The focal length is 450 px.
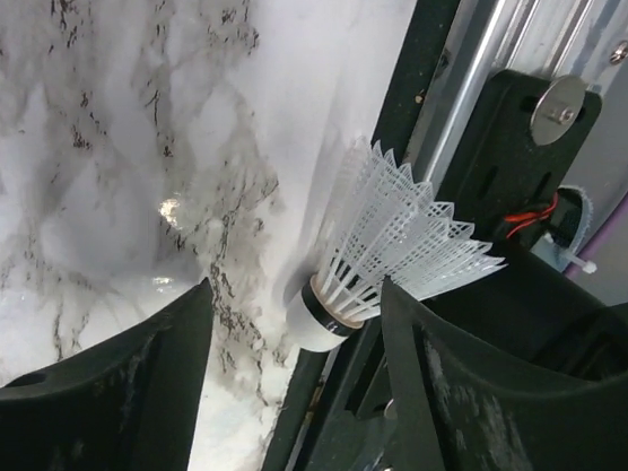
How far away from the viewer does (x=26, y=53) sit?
98mm

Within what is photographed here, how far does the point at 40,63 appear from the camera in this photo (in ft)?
0.329

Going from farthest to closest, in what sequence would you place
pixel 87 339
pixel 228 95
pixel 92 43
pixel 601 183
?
1. pixel 601 183
2. pixel 87 339
3. pixel 228 95
4. pixel 92 43

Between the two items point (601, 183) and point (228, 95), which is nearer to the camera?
point (228, 95)

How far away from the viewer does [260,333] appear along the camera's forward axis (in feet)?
0.609

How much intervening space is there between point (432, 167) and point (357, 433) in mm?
184

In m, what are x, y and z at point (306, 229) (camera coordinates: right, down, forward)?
(-0.003, -0.002, 0.166)

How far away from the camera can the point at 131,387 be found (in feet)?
0.226

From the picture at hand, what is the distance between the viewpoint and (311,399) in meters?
0.250

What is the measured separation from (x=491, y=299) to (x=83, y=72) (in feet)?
0.546

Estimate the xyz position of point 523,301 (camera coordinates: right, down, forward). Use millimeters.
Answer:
(85, 27, 179)

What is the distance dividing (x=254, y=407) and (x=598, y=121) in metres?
0.223

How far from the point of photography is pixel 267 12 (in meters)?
0.118

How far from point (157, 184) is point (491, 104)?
5.10 inches

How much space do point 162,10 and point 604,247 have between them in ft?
1.013

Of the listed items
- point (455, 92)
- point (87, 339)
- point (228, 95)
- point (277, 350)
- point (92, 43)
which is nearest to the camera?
point (92, 43)

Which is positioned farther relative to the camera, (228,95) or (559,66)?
(559,66)

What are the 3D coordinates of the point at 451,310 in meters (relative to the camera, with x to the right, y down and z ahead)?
(0.061, 0.033, 0.197)

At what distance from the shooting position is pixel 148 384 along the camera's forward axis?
0.072m

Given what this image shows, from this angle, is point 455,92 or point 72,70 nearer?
point 72,70

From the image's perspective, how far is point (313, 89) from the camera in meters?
0.136

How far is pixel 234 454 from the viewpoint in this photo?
0.226 metres
